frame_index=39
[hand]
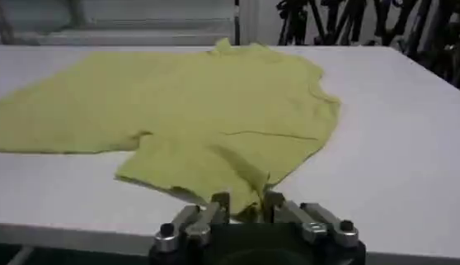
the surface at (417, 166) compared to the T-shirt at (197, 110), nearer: the surface at (417, 166)
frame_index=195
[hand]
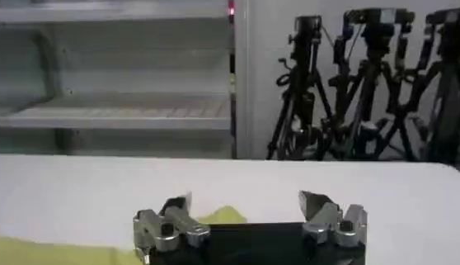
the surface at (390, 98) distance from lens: 105.8 centimeters
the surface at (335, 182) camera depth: 41.1 centimeters
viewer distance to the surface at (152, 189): 41.4 centimeters
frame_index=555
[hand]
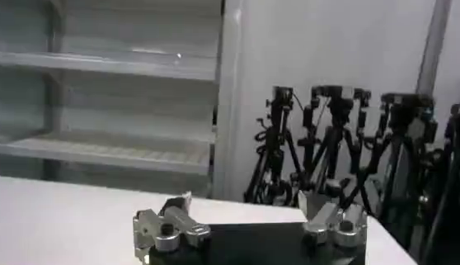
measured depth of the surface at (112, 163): 108.2 centimeters
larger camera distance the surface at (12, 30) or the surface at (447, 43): the surface at (447, 43)
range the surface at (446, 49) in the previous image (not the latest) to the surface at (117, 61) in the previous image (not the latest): 133.3 centimeters
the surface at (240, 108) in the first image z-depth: 37.6 centimeters
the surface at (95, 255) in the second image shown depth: 28.8 centimeters
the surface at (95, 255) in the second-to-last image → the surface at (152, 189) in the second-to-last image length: 13.5 centimeters
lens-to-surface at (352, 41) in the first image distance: 123.3 centimeters
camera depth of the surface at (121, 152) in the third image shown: 115.3 centimeters
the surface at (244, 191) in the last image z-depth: 154.1 centimeters
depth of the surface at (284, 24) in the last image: 145.8 centimeters
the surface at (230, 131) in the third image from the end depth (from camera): 32.0 centimeters
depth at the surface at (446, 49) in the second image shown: 93.7 centimeters
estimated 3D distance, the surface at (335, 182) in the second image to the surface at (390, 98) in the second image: 83.2 centimeters
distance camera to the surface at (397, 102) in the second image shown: 105.4 centimeters
